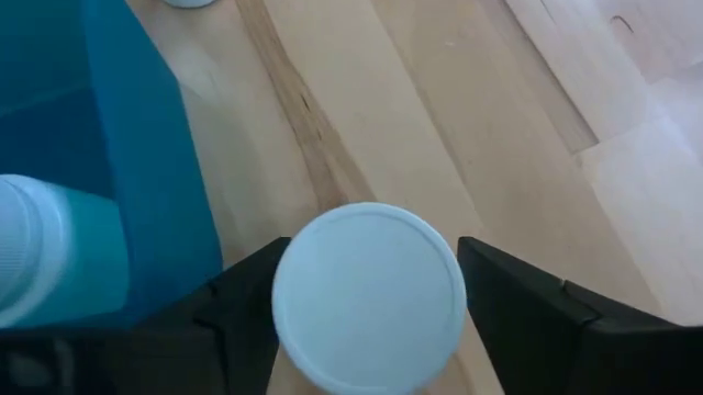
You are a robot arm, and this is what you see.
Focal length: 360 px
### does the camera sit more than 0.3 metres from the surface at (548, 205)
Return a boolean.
false

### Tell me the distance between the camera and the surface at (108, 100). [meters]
0.080 metres

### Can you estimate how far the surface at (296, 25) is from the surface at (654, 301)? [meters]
0.182 metres

